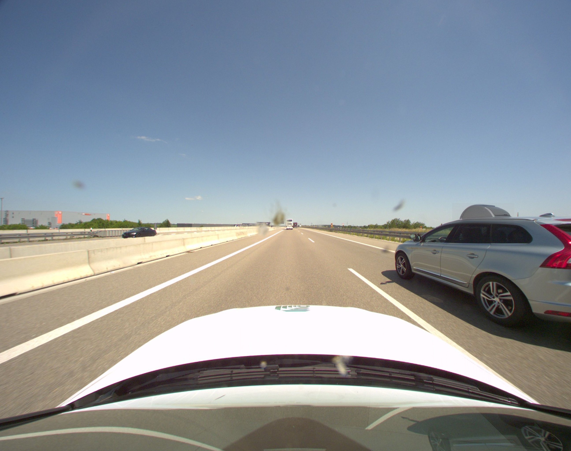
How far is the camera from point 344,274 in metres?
6.51

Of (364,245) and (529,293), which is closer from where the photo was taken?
(529,293)

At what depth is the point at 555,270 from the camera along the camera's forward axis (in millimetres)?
2562

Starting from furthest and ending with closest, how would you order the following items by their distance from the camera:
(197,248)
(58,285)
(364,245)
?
(364,245) > (197,248) > (58,285)

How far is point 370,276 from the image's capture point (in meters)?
6.21

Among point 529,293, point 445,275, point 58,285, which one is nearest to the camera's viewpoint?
point 529,293

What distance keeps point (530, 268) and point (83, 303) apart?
24.9 feet

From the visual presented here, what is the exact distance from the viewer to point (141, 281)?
608 cm

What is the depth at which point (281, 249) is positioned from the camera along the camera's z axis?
534 inches

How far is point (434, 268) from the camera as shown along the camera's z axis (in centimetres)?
465

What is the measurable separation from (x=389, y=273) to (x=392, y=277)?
455 mm

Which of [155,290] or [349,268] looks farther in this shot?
[349,268]

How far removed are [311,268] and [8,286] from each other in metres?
7.60

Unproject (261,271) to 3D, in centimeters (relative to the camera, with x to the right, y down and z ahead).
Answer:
(-93, 156, 714)

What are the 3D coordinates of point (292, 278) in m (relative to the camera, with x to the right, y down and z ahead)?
(0.09, 1.55, 6.13)

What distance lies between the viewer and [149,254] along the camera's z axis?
9570 mm

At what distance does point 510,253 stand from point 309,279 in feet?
13.5

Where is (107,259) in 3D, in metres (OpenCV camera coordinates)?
(-6.31, 1.22, 7.42)

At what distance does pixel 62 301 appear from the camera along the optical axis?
14.6 ft

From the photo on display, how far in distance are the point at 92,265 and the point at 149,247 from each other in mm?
2908

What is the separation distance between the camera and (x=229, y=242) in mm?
20899

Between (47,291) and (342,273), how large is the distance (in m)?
7.73

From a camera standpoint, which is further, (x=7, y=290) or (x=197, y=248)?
(x=197, y=248)
